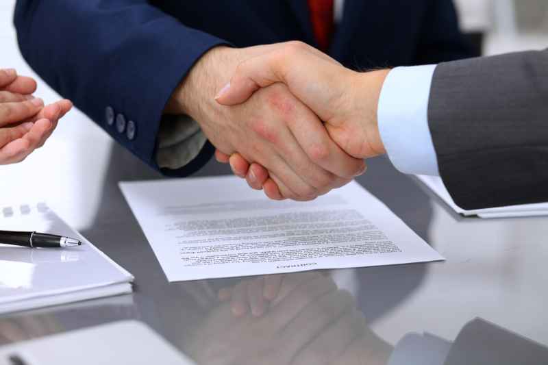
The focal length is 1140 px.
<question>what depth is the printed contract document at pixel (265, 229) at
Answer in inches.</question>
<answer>36 in.</answer>
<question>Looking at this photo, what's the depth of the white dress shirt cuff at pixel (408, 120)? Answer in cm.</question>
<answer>Close to 86 cm.</answer>
